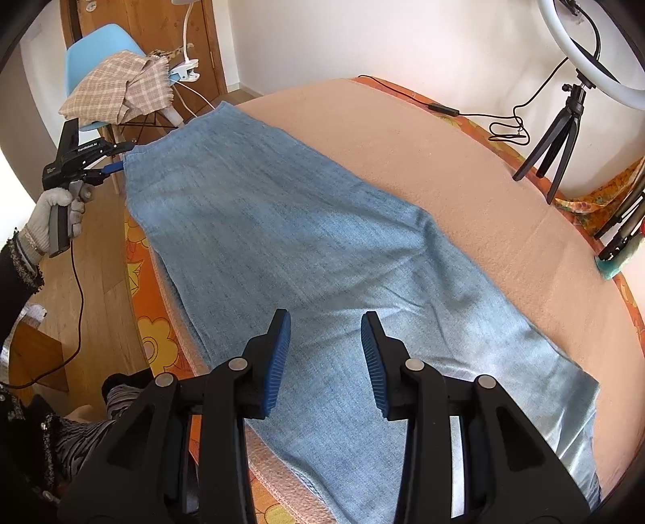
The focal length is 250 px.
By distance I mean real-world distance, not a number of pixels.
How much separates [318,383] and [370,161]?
0.27 m

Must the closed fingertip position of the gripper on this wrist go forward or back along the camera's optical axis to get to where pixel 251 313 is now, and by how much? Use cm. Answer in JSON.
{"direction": "forward", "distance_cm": 5.8}

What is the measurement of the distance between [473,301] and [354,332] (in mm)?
112

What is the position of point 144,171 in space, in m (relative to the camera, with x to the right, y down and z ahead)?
(-0.282, -0.132, 0.299)

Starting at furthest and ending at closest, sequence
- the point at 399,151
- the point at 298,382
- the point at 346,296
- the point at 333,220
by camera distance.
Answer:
the point at 399,151, the point at 333,220, the point at 346,296, the point at 298,382

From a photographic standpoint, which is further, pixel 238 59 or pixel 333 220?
pixel 238 59

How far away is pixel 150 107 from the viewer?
1.556 ft

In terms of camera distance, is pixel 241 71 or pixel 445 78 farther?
pixel 241 71

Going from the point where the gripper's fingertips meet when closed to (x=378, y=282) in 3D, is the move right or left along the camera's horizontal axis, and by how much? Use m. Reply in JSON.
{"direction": "right", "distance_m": 0.043}

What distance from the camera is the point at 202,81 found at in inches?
46.36

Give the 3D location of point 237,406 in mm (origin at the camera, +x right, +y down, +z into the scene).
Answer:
(-25, 45, 60)

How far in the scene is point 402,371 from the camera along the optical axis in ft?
0.24

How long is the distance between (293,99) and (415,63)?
312mm

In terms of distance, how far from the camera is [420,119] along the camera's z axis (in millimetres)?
381

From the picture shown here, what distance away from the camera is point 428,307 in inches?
7.35

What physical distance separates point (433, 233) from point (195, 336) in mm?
238

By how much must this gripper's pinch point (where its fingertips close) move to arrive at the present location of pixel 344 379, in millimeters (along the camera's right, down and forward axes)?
(13, 50, 29)

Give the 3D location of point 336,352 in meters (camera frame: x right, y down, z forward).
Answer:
(0.009, 0.069, 0.166)

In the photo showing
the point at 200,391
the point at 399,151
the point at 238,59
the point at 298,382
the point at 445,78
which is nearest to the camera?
the point at 200,391

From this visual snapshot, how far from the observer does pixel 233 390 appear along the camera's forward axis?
0.208 ft

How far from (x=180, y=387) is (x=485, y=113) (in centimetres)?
59.9

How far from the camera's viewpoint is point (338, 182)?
270 mm

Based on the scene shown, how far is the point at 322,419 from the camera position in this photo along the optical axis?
14.2 cm

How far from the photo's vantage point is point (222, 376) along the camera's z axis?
2.68 inches

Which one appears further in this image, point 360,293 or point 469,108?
point 469,108

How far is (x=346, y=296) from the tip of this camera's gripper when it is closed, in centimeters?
6.5

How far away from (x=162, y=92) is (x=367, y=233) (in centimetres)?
73.2
